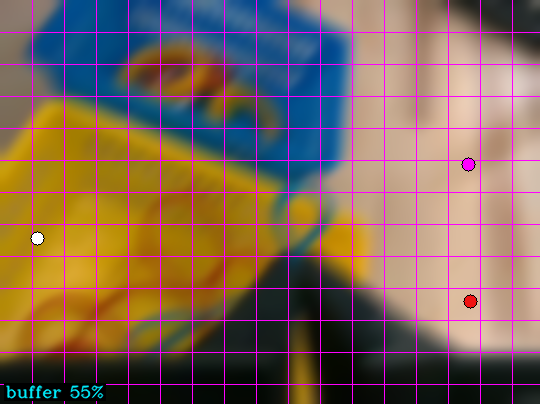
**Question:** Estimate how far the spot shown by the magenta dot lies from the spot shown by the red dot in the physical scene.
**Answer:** 4.9 inches

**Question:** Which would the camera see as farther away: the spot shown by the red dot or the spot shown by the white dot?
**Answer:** The spot shown by the red dot

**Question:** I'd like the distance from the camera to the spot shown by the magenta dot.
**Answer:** 13.6 inches

